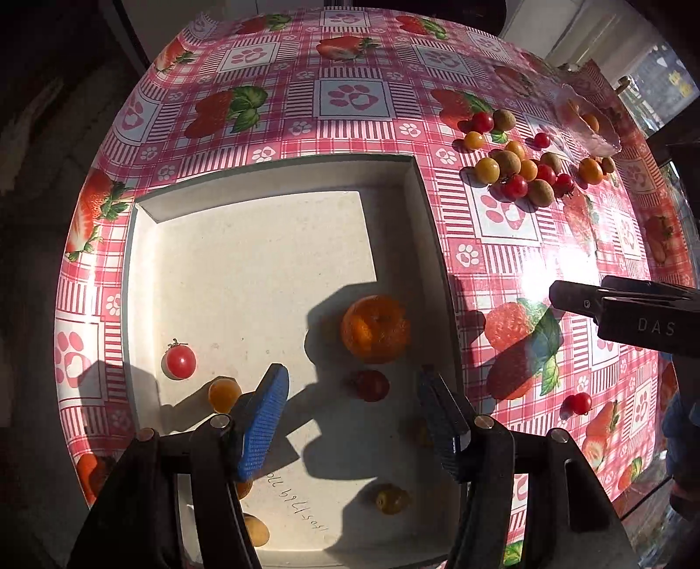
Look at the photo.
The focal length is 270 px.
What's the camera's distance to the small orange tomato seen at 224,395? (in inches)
About 5.6 in.
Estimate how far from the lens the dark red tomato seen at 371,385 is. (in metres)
About 0.153 m.
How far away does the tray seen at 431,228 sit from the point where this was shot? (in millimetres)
About 156 mm.
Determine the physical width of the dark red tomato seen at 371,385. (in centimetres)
About 2.0 cm.
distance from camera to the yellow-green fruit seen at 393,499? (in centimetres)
About 14.0 cm.
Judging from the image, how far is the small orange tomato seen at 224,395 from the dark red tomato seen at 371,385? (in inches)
About 3.5 in.
